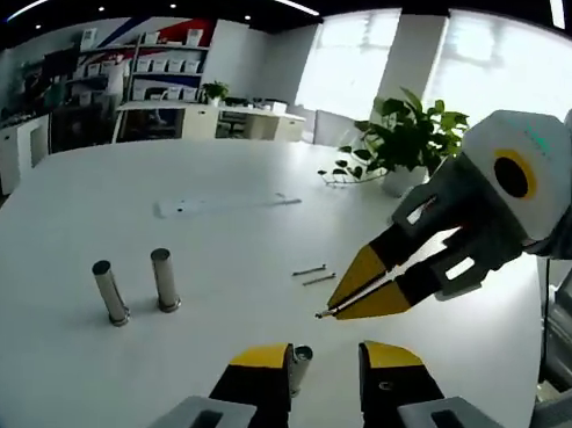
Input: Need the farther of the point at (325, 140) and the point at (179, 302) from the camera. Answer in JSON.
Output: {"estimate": "point at (325, 140)"}
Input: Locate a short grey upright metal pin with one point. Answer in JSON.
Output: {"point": [301, 361]}
